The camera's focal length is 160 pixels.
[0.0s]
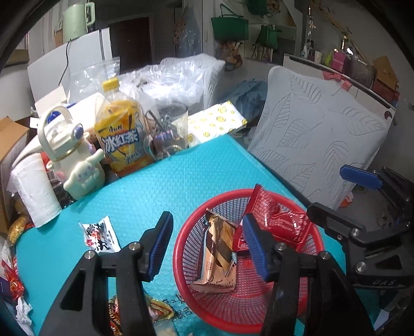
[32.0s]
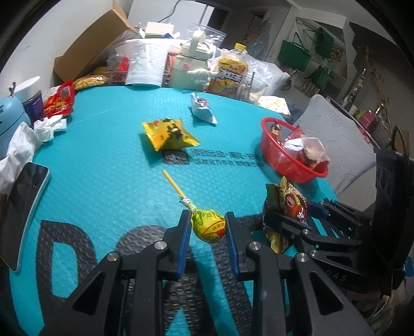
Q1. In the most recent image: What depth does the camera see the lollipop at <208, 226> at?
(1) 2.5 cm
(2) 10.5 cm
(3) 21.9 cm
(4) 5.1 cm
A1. 2

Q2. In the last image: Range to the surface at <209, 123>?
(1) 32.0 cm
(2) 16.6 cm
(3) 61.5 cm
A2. 1

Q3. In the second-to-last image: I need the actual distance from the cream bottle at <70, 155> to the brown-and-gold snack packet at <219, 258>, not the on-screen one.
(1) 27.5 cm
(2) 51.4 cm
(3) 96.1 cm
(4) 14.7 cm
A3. 1

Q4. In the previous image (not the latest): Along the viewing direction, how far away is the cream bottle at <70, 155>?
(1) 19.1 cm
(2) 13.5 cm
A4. 1

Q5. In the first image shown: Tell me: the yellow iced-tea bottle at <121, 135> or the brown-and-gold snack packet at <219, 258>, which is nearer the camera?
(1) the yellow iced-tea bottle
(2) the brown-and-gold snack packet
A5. 2

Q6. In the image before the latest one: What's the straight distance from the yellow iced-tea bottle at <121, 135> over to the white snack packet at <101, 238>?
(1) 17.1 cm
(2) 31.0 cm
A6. 1

